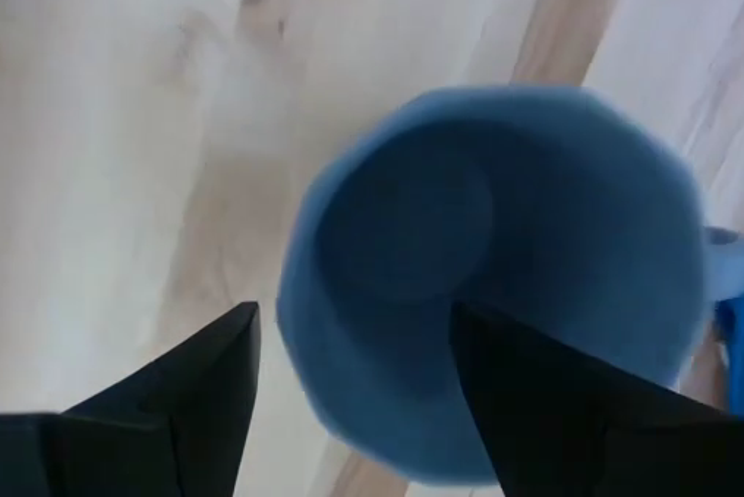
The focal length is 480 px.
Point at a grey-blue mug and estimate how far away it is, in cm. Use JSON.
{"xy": [507, 203], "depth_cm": 17.3}
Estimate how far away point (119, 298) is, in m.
0.20
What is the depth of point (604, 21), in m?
0.17
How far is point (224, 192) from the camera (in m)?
0.19
